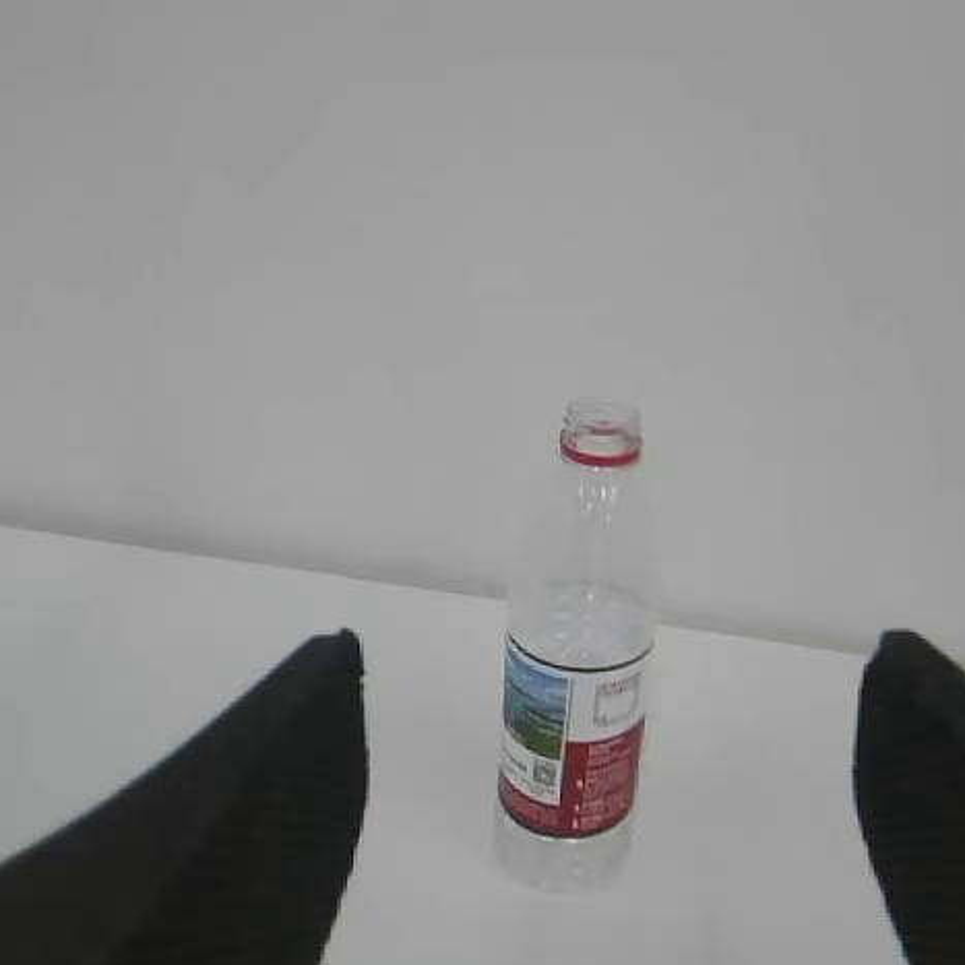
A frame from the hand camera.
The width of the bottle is 5.8 centimeters.
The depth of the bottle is 39.8 centimeters.
